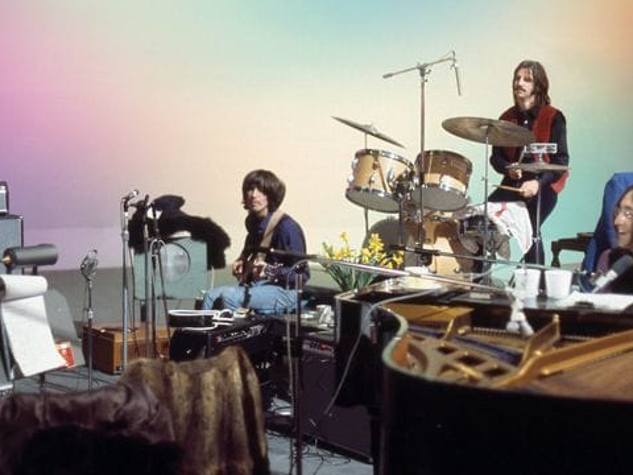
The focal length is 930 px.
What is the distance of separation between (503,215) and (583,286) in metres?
2.38

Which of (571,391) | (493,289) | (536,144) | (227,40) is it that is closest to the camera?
(571,391)

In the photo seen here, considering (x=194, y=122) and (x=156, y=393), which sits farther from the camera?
(x=194, y=122)

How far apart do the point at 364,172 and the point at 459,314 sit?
3.43 meters

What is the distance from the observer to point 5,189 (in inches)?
225

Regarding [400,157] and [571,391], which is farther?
[400,157]

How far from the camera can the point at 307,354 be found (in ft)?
14.8

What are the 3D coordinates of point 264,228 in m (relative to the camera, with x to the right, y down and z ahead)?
(-0.35, -0.06, 6.18)

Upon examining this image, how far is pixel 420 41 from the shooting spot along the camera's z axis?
7506mm

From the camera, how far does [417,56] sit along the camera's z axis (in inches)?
296

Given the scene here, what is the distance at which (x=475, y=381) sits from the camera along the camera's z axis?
7.14 feet

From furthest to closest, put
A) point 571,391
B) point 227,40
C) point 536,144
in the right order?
1. point 227,40
2. point 536,144
3. point 571,391

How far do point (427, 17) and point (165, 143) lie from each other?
2370 millimetres

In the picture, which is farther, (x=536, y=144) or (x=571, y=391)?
(x=536, y=144)

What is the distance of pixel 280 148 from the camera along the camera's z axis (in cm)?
738

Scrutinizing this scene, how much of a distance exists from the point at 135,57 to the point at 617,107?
4019mm

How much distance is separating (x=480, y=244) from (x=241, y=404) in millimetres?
3977

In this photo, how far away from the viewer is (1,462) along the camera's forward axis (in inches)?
89.1

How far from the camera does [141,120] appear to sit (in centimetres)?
683

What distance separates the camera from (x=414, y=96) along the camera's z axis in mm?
7611

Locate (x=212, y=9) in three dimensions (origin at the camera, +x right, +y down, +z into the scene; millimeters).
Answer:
(-779, -1712, 6959)

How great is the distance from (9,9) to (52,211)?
4.58 feet

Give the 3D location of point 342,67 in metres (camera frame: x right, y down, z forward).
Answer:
(0.21, -1.35, 7.41)
